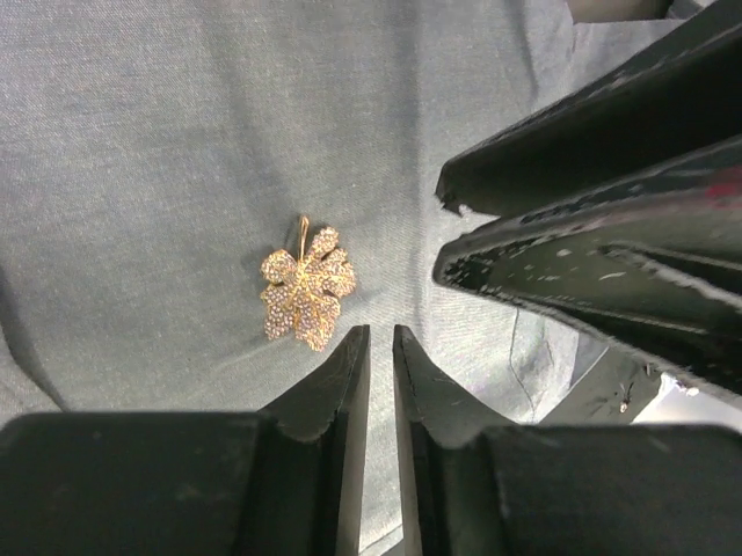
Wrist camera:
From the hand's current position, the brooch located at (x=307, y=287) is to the left.
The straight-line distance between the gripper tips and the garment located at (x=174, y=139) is 8.4 cm.
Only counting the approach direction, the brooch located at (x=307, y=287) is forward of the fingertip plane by 1.3 cm.
